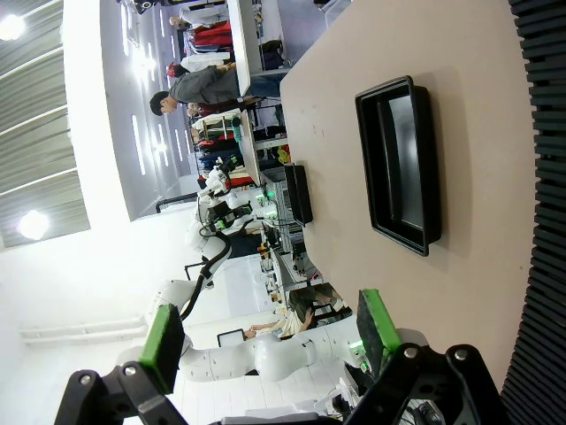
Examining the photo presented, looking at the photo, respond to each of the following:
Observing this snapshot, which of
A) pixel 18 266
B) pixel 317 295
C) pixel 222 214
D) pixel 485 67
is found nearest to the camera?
pixel 485 67

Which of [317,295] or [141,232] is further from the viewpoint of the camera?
[141,232]

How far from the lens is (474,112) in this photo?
0.239 meters

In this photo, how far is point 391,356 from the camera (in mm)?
97

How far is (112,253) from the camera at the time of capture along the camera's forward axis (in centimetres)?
422.5

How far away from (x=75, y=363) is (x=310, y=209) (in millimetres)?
4992

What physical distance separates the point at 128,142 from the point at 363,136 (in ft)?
16.038

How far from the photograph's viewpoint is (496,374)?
253 millimetres

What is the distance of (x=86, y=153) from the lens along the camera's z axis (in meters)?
3.805

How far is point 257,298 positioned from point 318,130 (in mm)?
2233

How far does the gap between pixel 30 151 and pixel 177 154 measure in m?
3.517

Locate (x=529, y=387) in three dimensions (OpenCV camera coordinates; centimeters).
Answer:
(20.3, 13.8, 18.3)

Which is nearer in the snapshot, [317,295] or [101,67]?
[317,295]

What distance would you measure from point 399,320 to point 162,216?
425.7cm

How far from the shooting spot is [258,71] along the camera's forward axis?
70.10 inches

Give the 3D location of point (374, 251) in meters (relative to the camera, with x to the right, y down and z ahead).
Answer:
(0.153, 0.053, 0.532)

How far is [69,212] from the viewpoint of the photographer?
400.6 cm

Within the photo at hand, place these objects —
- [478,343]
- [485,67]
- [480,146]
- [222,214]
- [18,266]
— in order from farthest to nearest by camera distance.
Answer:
[18,266] > [222,214] > [478,343] > [480,146] > [485,67]

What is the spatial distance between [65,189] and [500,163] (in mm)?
5033

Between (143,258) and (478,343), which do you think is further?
(143,258)

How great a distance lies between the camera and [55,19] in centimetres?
321.9

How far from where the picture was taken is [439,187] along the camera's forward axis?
1.048 ft

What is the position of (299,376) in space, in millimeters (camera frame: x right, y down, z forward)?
(155, 1690, 3200)
